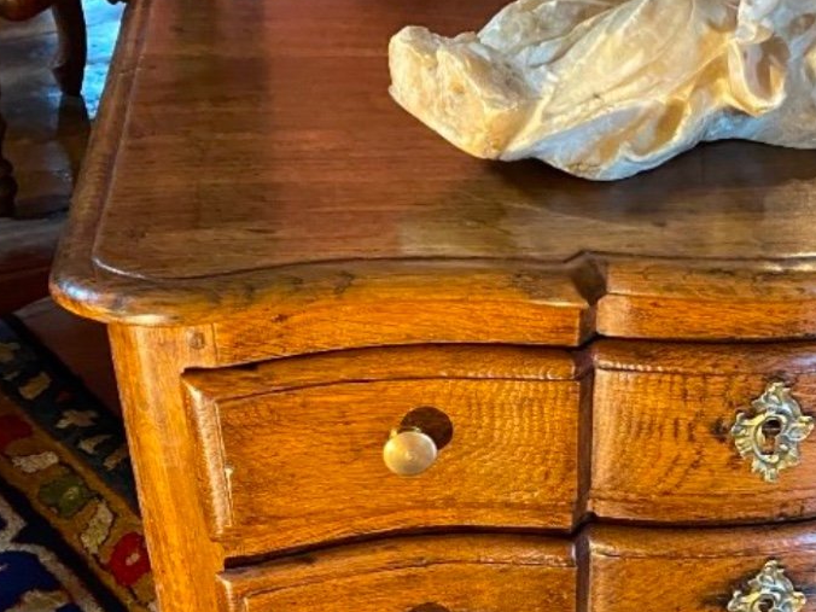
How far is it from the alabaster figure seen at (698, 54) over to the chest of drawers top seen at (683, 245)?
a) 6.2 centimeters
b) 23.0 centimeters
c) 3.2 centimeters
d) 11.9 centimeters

d)

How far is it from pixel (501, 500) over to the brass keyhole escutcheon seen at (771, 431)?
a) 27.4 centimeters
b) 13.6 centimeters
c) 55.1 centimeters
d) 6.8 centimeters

b)

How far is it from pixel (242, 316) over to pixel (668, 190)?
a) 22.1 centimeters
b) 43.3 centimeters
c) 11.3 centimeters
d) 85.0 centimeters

a)

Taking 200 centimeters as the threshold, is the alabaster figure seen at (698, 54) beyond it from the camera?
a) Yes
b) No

b)

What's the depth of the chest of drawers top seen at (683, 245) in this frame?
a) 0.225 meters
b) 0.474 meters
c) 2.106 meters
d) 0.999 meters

d)

